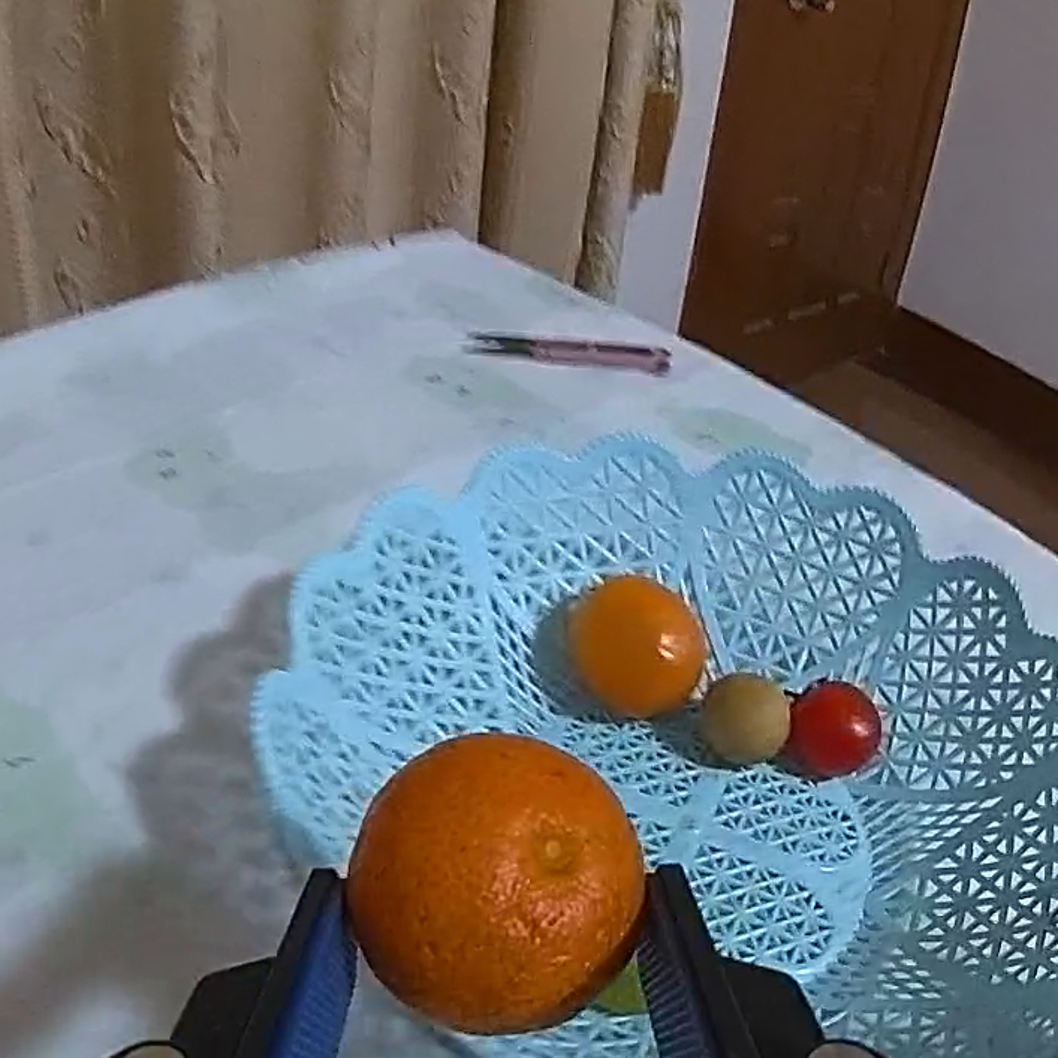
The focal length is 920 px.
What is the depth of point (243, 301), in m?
0.455
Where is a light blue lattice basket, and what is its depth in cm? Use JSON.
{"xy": [1001, 808], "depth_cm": 21.8}
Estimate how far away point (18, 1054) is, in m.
0.176
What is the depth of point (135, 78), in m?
0.652
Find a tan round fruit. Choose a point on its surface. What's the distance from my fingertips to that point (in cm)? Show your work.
Where the fingertips would meet: at (493, 896), depth: about 13.1 cm
Tan round fruit: at (747, 722), depth: about 24.0 cm
Ahead = object depth - fingertip depth = 24.0 - 13.1 = 10.9 cm
Right of the fingertips: about 6.8 cm
Down from the fingertips: about -1.7 cm
Straight-line distance = sqrt(ahead^2 + right^2 + down^2) = sqrt(10.9^2 + 6.8^2 + (-1.7)^2) = 13.0 cm
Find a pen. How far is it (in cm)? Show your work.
Location: (575, 355)
Edge pixels: (469, 340), (671, 361)
Span in pixels = sqrt((671 - 469)^2 + (361 - 340)^2) = 203 px
Real span: about 10.2 cm
Distance = focal length * real span / span in pixels = 920 * 10.2 / 203 = 46.2 cm
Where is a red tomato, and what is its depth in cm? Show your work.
Location: (832, 729)
Edge pixels: (827, 779), (844, 681)
Span in pixels = sqrt((844 - 827)^2 + (779 - 681)^2) = 99 px
Real span: about 2.7 cm
Distance = focal length * real span / span in pixels = 920 * 2.7 / 99 = 25.1 cm
